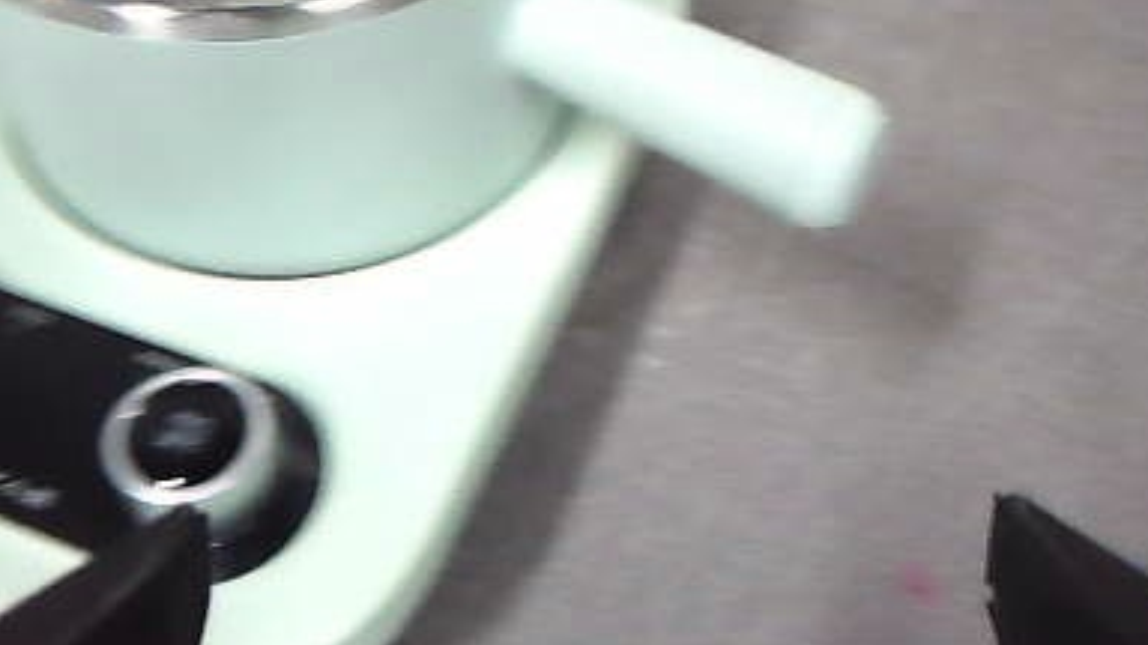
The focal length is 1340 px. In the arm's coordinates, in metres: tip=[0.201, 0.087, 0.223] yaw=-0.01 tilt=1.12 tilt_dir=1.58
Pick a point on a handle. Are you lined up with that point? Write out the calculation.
Handle: at (692, 97)
Spot straight below the gripper: below the picture
Error right in the picture: about 0.017 m
Error up in the picture: about 0.149 m
Picture right, in the arm's axes = (cos(yaw), sin(yaw)) = (cos(-0.01), sin(-0.01)) = (1.000, -0.010)
Picture up, in the arm's axes = (-sin(yaw), cos(yaw)) = (0.010, 1.000)
Move = error right * picture right + error up * picture up = 0.017 * (1.000, -0.010) + 0.149 * (0.010, 1.000) = (0.018, 0.149) m
Goal = tip + move = (0.201, 0.087) + (0.018, 0.149) = (0.219, 0.236) m
Distance to move = sqrt(0.018^2 + 0.149^2) = 0.150 m
Lined up (within 0.02 m)? 0.150 >= 0.02, so no
